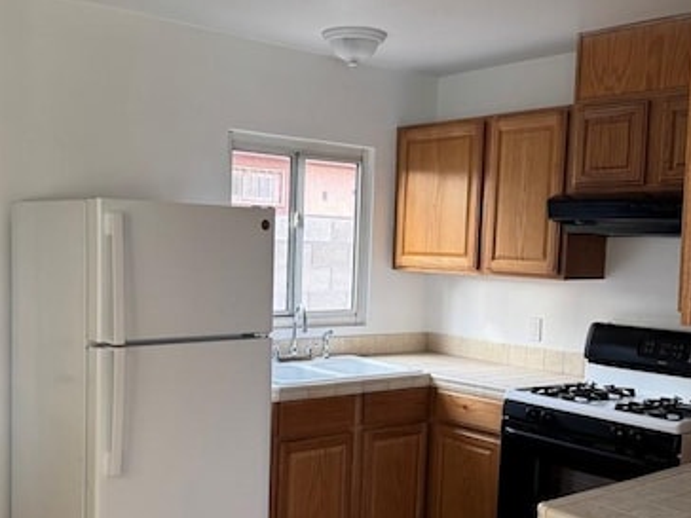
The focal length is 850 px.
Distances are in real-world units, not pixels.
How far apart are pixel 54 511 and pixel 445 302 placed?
239cm

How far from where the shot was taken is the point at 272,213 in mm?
3040

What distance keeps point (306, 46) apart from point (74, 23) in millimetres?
1075

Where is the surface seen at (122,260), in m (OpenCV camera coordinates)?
(-0.70, 0.01, 2.64)

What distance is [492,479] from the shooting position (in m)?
3.56

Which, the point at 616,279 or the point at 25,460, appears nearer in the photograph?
the point at 25,460

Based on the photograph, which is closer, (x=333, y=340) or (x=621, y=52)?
(x=621, y=52)

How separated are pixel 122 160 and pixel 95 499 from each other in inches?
56.1

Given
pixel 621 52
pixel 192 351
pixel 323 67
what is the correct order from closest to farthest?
pixel 192 351 → pixel 621 52 → pixel 323 67

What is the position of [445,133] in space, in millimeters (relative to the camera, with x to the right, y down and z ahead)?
(478, -600, 4164)

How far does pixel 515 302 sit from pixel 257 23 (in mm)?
1814

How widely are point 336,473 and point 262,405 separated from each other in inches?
25.3

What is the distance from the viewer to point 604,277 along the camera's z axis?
384 centimetres

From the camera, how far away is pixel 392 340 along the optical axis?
4479 millimetres

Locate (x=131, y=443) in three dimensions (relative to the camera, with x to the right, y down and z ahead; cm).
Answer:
(-69, 60, 269)

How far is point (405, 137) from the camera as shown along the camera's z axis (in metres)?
4.38

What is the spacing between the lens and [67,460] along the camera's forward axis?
2.77 metres

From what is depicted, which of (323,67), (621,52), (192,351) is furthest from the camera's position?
(323,67)

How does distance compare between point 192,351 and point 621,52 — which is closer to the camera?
point 192,351

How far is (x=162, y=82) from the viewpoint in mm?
3556

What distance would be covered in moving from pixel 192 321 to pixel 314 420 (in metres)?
0.84

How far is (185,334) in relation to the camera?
2814mm

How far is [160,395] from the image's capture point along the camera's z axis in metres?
2.76
